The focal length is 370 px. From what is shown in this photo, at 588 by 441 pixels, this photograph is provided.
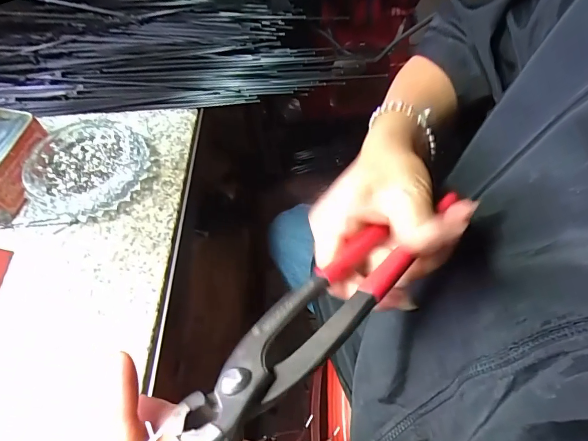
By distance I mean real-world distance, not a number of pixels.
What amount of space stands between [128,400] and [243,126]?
112.2 centimetres

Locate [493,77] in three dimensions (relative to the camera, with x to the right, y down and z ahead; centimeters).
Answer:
(16.1, -11.6, 29.7)

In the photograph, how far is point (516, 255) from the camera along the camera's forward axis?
228 millimetres

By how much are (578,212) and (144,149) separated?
395 mm

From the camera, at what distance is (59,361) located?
1.029 feet

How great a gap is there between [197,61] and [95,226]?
0.853 ft

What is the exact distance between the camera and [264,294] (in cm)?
110.0

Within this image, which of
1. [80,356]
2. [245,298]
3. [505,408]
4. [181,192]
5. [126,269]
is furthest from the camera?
[245,298]

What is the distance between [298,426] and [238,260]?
64.4 centimetres

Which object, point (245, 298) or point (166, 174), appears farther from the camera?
point (245, 298)

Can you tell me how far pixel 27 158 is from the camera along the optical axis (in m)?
0.40

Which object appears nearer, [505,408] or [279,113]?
[505,408]

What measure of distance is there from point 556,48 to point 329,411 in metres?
0.48

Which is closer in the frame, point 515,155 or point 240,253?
point 515,155

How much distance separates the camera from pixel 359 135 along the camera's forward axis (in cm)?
137.0

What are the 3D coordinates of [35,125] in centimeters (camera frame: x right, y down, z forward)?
(-29.3, -10.8, 41.7)

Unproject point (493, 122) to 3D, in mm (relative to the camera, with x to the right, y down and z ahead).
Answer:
(143, -70, 263)

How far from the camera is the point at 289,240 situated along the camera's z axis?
0.58 metres

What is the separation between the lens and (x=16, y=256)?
37.1 centimetres

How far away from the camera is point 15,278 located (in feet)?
1.18

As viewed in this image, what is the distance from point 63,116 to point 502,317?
1.737ft

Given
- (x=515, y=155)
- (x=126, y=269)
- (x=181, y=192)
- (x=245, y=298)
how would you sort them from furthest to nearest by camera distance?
1. (x=245, y=298)
2. (x=181, y=192)
3. (x=126, y=269)
4. (x=515, y=155)

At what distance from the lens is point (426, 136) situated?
0.28 m
